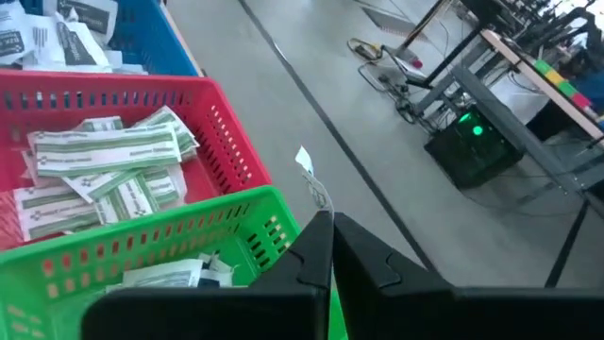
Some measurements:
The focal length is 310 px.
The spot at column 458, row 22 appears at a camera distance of 3626 millimetres.
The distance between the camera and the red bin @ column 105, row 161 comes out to 205 millimetres.
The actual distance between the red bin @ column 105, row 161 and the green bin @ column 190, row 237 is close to 78 millimetres.
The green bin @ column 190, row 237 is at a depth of 202 millimetres.
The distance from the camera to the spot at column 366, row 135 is 2156 millimetres.
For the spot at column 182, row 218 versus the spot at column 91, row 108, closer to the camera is the spot at column 182, row 218.
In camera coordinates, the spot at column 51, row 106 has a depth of 197 millimetres.
